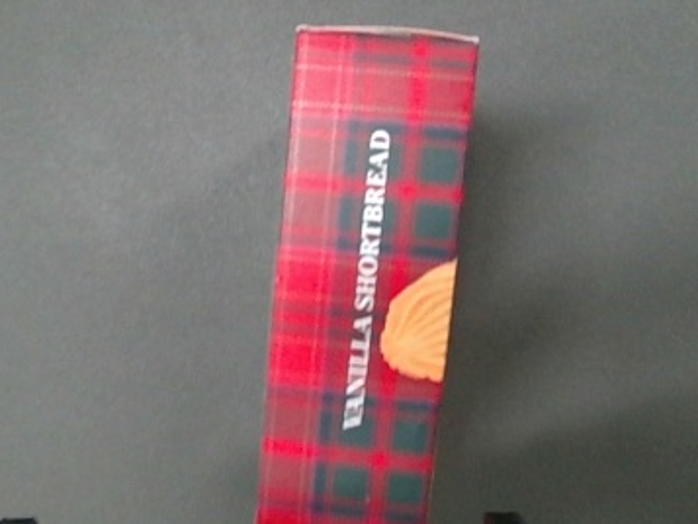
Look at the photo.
[request] Length of the straight line joining the surface at (550, 427) and the surface at (364, 153)?
[reply] 153 mm
[request] How far back from the lens is the surface at (550, 427)?
[reply] That's 272 mm.
[request] Okay, the surface at (364, 153) versus the surface at (165, 313): which one's closer to the camera?
[reply] The surface at (364, 153) is nearer the lens.
[request] Find the distance between the surface at (12, 321) and the camera.
[reply] 280 mm.
[request] Camera distance of the surface at (313, 165)?
[reply] I'd estimate 163 mm.
[request] How far back from the lens is the surface at (513, 440)?
[reply] Looks like 273 mm.
[request] What's the z-distance of the surface at (139, 395) from the camera?
[reply] Looks like 279 mm.
